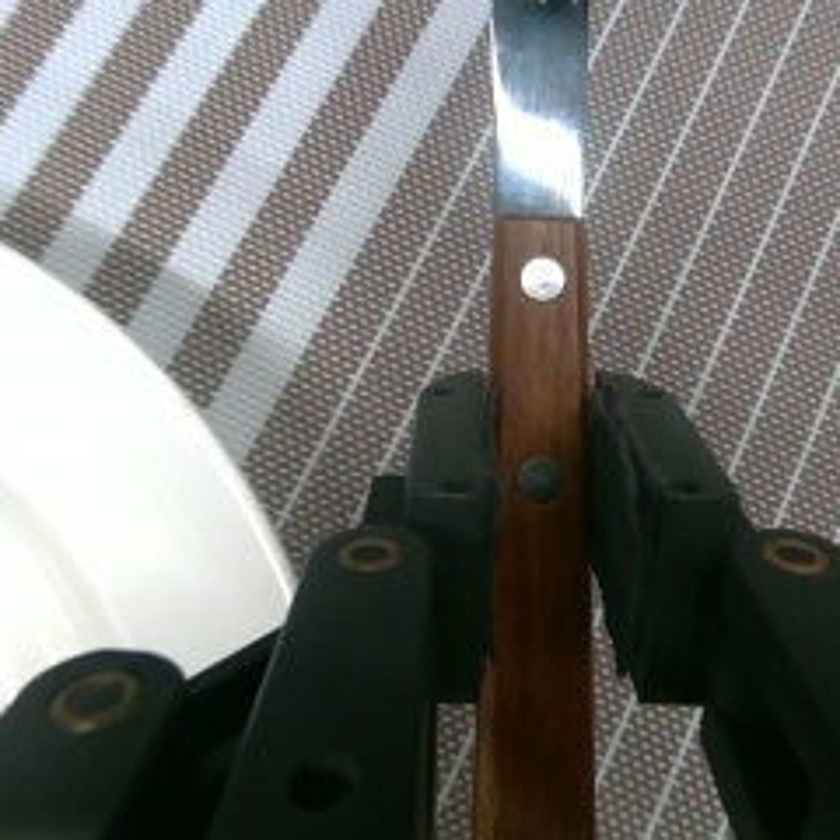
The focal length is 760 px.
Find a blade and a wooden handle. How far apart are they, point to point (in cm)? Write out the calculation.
Blade: pixel (544, 75), depth ≈ 10.0 cm
Wooden handle: pixel (533, 754), depth ≈ 9.0 cm
Difference in the image plane ≈ 8.5 cm
Depth difference = 10.0 - 9.0 = 1.0 cm
Distance = √(difference in the image plane² + depth difference²) = √(8.5² + 1.0²) = 8.6 cm
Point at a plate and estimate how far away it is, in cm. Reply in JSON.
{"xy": [1, 519], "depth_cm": 13.2}
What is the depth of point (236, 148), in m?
0.16
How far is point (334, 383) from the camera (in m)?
0.15
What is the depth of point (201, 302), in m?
0.15
